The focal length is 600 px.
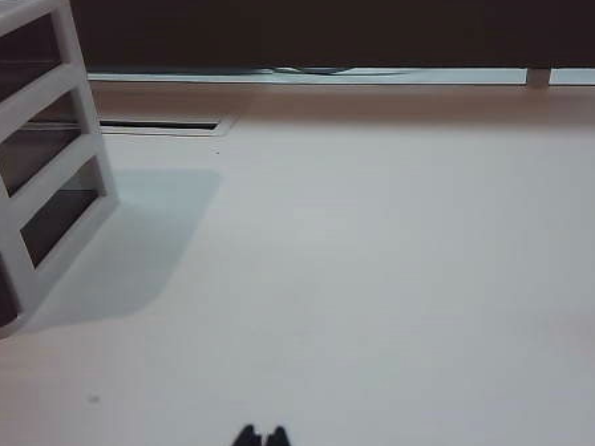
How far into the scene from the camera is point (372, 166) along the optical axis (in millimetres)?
505

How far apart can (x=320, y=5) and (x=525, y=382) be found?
459 mm

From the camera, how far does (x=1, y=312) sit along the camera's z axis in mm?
345

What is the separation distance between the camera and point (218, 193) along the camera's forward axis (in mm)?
481

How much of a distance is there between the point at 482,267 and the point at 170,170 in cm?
27.7

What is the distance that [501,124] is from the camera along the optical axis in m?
0.57

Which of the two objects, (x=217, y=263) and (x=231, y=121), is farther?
(x=231, y=121)

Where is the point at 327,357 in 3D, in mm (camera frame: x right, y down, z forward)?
(16, 71, 319)

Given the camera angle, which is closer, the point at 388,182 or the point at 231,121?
the point at 388,182

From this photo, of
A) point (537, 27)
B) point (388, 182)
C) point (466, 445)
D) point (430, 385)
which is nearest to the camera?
point (466, 445)

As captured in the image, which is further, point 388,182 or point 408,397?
point 388,182

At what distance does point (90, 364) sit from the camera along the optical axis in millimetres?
327

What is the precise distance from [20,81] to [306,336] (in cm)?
22.6

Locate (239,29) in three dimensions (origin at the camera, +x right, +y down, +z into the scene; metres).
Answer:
(-0.063, -0.210, 0.659)

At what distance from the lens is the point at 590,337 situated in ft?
1.04

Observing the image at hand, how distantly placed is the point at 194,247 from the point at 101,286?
2.56 inches

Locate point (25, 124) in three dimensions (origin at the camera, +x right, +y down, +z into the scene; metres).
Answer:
(-0.166, -0.061, 0.378)

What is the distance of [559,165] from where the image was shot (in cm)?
48.8

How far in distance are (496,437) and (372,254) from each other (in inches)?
6.02

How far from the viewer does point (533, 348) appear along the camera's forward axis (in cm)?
31.5

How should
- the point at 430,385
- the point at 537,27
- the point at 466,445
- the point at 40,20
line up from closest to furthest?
the point at 466,445
the point at 430,385
the point at 40,20
the point at 537,27

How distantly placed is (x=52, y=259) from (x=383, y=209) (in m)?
0.23

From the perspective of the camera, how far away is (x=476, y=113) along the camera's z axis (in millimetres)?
593
